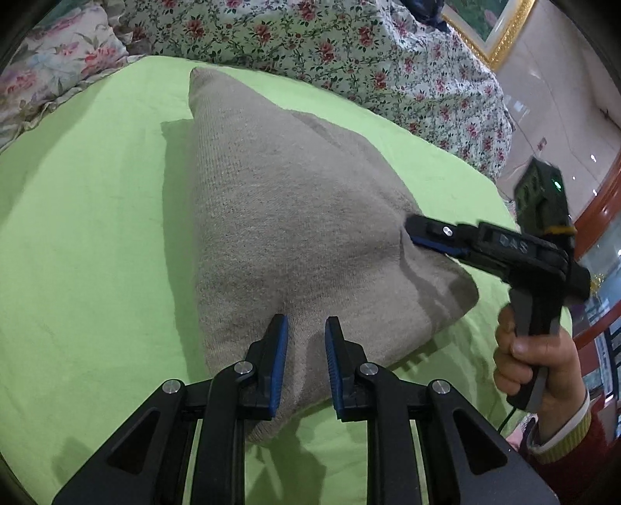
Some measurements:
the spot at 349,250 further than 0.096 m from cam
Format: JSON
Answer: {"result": true}
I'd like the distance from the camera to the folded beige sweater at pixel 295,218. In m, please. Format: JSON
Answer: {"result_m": 0.121}
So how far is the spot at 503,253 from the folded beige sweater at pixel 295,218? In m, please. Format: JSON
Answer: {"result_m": 0.131}
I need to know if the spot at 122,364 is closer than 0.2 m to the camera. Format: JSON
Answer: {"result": true}
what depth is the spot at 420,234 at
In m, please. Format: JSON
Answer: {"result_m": 0.179}
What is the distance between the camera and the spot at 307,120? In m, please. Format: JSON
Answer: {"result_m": 0.222}
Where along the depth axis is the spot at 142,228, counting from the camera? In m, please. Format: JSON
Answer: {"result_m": 0.141}
